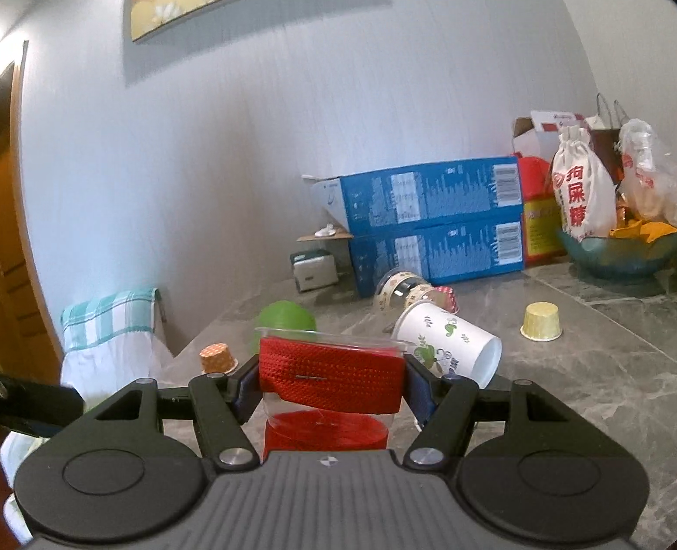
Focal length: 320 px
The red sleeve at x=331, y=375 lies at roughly 118 millimeters from the camera.
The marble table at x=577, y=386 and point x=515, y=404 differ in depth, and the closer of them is point x=515, y=404.
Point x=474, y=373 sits 227 millimeters from the camera.
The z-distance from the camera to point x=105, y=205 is 787 millimeters.
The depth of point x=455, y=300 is 420 millimeters.
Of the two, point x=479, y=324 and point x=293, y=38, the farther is point x=293, y=38.
